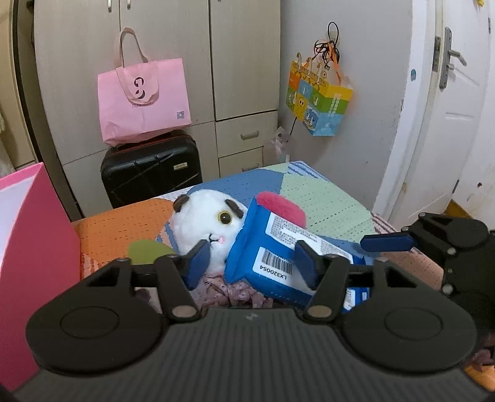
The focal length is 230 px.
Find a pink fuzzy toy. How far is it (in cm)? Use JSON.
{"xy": [281, 207], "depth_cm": 22.3}
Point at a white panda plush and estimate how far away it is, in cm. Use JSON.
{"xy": [207, 220], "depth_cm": 17.0}
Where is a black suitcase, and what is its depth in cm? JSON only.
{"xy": [151, 167], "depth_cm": 70.7}
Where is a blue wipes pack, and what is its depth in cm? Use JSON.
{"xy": [275, 247], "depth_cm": 16.8}
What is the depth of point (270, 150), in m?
1.164
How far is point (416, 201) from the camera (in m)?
0.822
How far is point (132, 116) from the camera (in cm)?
67.2
